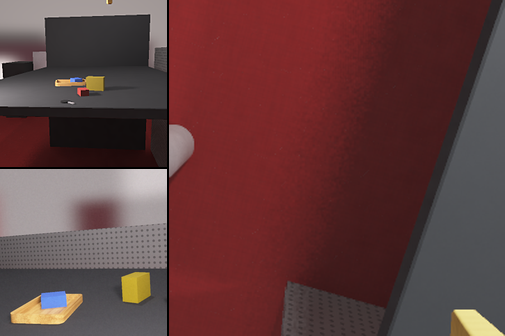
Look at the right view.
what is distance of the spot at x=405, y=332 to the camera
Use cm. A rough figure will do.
44 cm
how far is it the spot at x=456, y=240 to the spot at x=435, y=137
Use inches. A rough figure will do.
35 in
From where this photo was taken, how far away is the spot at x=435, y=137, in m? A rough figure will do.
1.29 m
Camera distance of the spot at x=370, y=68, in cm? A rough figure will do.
125 cm
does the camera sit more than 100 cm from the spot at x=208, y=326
yes
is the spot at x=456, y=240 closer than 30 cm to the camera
no
